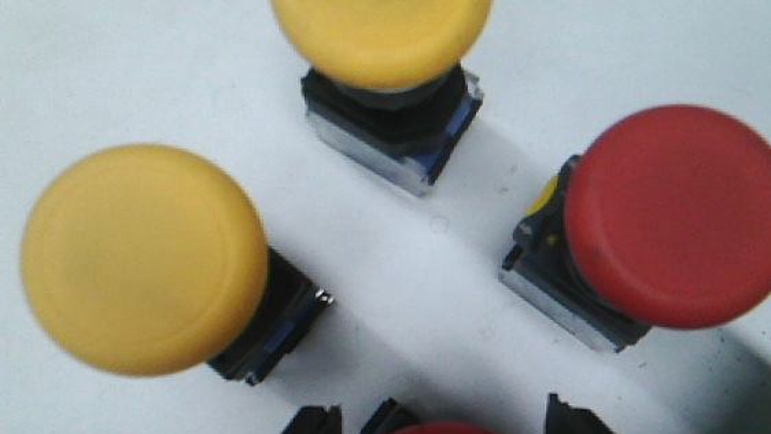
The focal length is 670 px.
A gripper closing on the yellow button @ column 144, row 253 needs an opening of about 3.8 centimeters.
